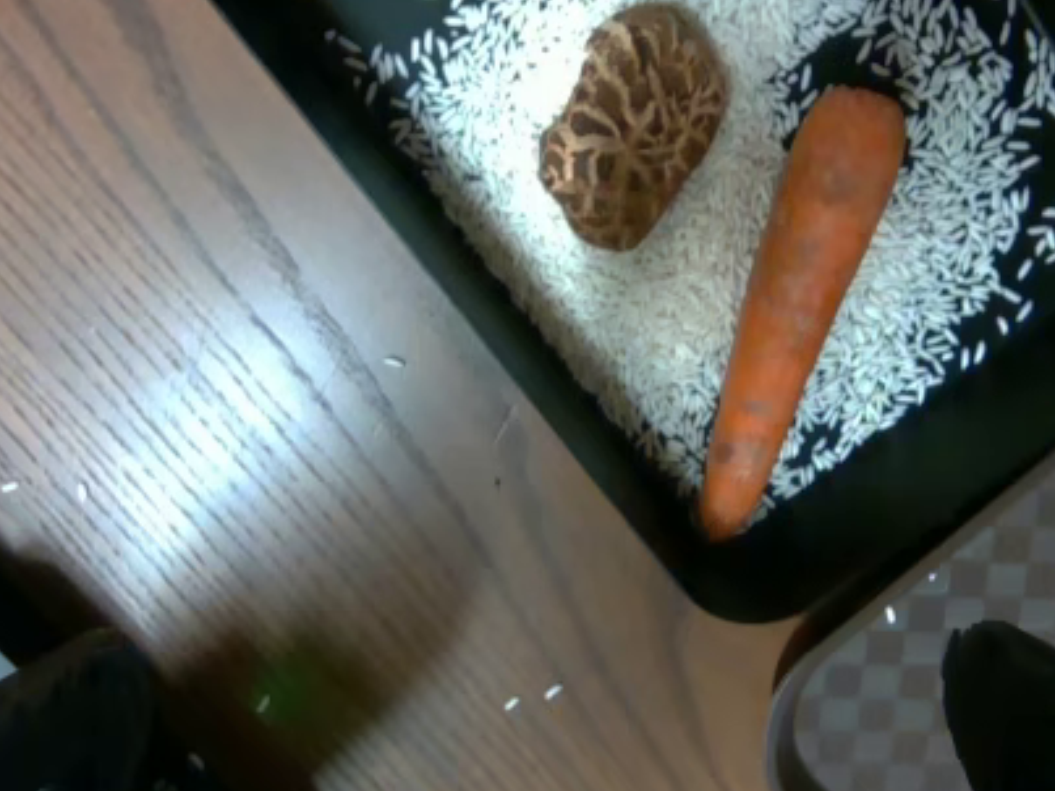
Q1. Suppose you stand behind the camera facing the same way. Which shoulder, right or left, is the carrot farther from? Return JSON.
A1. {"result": "left"}

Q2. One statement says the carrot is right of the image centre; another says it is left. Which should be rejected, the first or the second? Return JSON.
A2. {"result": "the second"}

